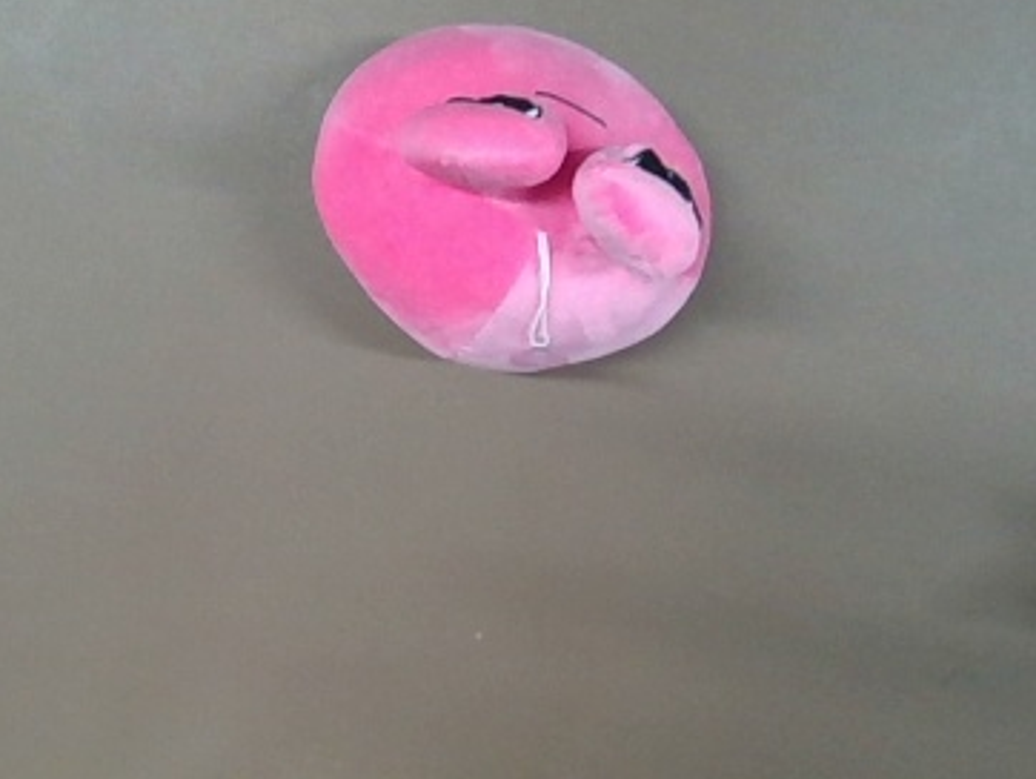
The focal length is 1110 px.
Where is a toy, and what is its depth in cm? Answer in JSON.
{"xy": [510, 190], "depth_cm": 42.5}
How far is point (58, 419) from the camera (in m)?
0.63
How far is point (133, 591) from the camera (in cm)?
65.1
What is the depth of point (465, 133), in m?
0.40
